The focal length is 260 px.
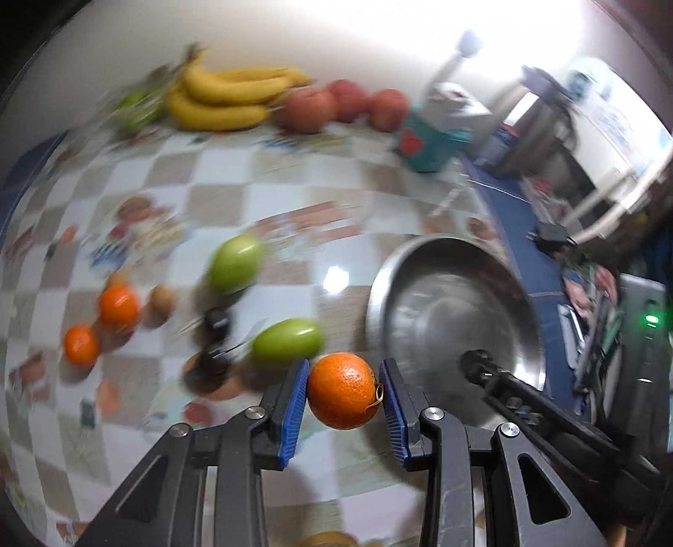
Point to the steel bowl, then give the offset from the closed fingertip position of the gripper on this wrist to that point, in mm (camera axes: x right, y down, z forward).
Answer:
(496, 269), offset (192, -67, 145)

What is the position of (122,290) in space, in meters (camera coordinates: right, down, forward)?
(-0.173, -0.004, 0.150)

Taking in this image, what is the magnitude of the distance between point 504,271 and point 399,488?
0.878ft

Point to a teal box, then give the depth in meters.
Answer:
(429,145), 0.299 meters

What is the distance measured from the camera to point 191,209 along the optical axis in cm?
22.6

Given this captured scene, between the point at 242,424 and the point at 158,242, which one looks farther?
the point at 158,242

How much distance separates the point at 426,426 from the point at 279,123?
1.313 ft

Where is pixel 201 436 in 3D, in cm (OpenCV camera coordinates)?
(-4.5, 4.5, 6.5)

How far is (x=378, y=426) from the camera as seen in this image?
0.20 metres

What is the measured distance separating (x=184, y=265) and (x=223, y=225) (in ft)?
0.18

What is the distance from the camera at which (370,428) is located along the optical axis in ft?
0.64

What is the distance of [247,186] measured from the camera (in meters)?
0.25

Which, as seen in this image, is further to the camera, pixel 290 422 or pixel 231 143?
pixel 231 143

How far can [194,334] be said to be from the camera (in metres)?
0.19

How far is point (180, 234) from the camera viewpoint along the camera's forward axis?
0.700ft

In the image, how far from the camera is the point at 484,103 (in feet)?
1.17

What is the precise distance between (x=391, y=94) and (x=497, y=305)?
36.5 centimetres

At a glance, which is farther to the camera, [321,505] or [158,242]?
[158,242]

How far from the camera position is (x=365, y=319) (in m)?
0.23
